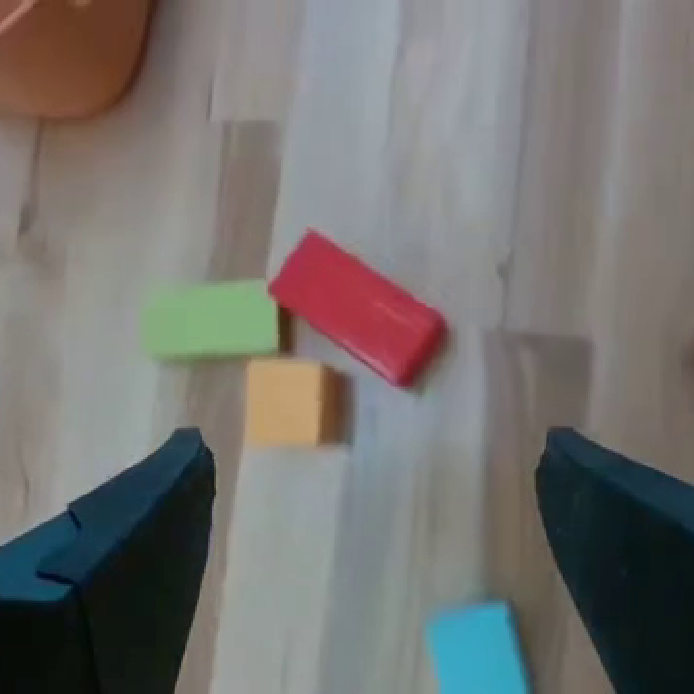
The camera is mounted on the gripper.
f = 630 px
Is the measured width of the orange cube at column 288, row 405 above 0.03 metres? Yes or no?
Yes

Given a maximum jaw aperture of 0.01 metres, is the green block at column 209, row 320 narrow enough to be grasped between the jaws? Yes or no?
No

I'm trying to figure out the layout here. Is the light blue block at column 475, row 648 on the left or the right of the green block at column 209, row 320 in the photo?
right

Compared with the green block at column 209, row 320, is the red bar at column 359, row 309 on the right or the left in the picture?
right

